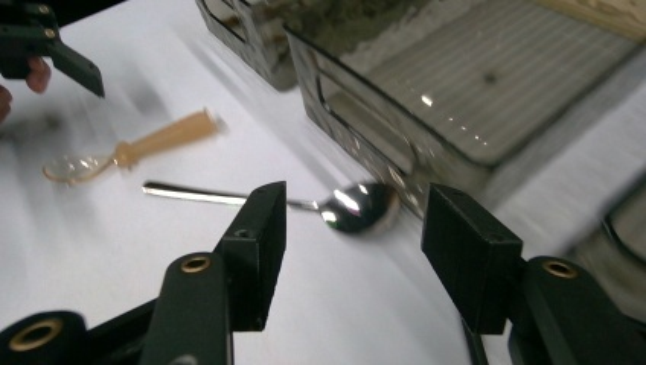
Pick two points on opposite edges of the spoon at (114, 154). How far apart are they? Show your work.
Physical size ≈ 14.5 cm
Endpoints: (46, 177), (214, 122)
Size in pixels = sqrt((214 - 46)^2 + (177 - 122)^2) = 177 px
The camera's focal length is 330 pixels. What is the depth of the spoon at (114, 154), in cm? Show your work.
Depth = focal length * physical size / size in pixels = 330 * 14.5 / 177 = 27.0 cm
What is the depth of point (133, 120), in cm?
29.0
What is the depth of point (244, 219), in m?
0.08
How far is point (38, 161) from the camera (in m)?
0.28
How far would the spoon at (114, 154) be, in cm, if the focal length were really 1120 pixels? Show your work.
Depth = focal length * physical size / size in pixels = 1120 * 14.5 / 177 = 91.8 cm
